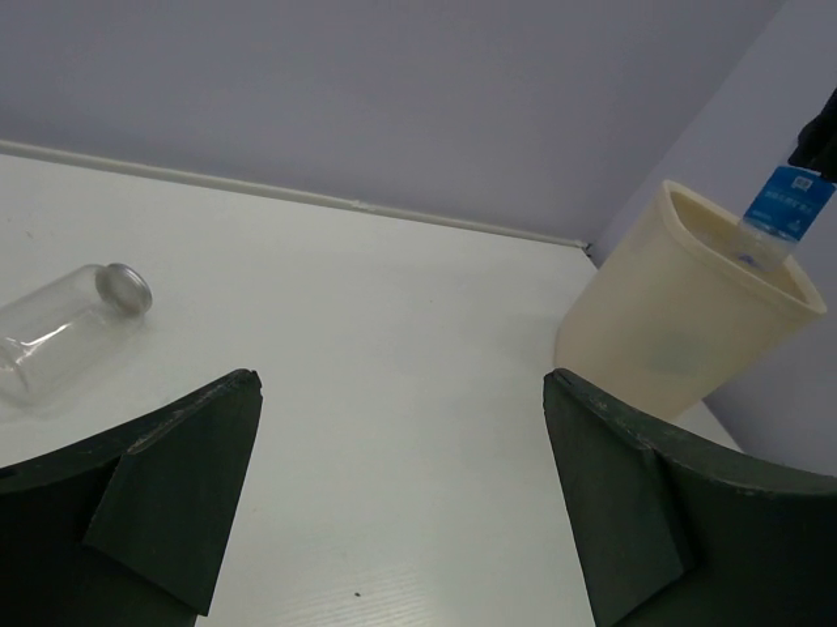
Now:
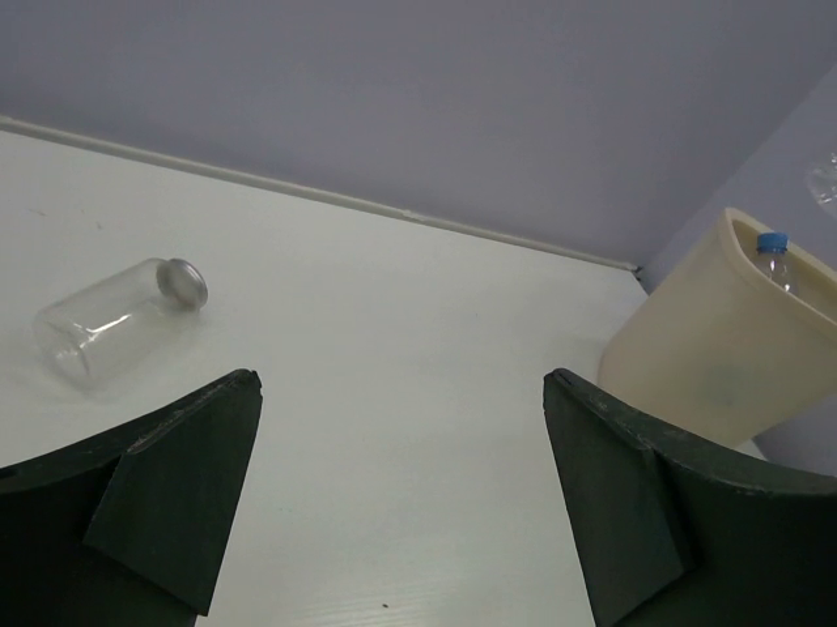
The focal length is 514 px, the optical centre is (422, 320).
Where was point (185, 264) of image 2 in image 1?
[125, 268]
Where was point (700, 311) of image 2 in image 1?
[645, 282]
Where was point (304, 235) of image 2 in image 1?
[250, 232]
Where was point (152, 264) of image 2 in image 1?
[89, 271]
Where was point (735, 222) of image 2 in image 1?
[673, 194]
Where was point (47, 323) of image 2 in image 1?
out of view
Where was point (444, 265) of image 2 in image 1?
[396, 254]
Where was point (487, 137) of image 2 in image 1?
[430, 123]
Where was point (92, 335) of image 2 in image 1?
[28, 348]
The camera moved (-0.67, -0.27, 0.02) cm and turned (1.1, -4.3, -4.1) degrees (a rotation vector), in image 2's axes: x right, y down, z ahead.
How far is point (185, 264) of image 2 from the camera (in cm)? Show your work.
Match in image 1: (125, 268)
Lens distortion: small
Corrected for the turn = (125, 268) rotated by (-1.1, 4.3, 4.1) degrees = (179, 261)
Shift in x = 179 - 185 = -6 px, too small to triangulate
Depth by eye ≈ 47.0 cm
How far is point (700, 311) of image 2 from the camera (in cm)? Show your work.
Match in image 1: (645, 282)
Lens distortion: small
Corrected for the turn = (645, 282) rotated by (-1.1, 4.3, 4.1) degrees = (694, 309)
Shift in x = 694 - 700 = -6 px, too small to triangulate
Depth by eye ≈ 57.3 cm
